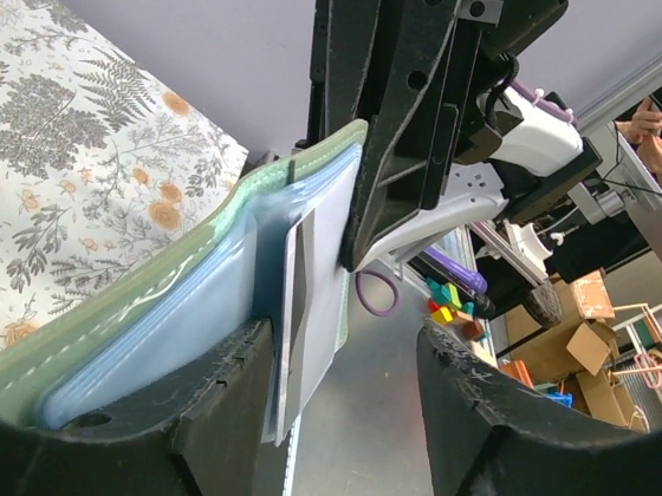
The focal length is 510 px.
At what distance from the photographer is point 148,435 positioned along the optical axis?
6.1 cm

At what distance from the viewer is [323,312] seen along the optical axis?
0.18 meters

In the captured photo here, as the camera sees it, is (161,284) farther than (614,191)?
No

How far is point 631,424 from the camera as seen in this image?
2994mm

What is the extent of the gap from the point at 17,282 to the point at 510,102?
1.376 ft

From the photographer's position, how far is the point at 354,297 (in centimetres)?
76.0

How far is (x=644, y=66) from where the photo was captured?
0.70 metres

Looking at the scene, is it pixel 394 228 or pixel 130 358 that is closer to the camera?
pixel 130 358

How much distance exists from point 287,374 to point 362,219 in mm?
61

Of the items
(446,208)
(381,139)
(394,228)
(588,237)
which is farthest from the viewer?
(588,237)

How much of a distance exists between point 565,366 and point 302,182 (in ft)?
10.89

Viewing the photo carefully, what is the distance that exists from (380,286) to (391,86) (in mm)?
650

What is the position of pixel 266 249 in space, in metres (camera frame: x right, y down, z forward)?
(-0.017, 0.001, 0.132)

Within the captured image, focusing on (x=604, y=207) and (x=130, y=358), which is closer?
(x=130, y=358)

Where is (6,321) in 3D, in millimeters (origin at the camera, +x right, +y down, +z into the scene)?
(-254, 58, 401)

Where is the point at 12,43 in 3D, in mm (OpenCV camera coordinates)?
(-349, -224, 572)

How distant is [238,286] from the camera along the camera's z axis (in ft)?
0.41

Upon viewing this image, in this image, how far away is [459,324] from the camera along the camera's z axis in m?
0.94

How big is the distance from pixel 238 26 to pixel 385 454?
0.60 m

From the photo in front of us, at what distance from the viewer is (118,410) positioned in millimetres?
80

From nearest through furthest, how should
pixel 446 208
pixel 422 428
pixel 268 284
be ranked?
1. pixel 268 284
2. pixel 446 208
3. pixel 422 428

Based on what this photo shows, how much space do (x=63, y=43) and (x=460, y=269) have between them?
76.6 centimetres

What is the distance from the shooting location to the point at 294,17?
0.70 meters
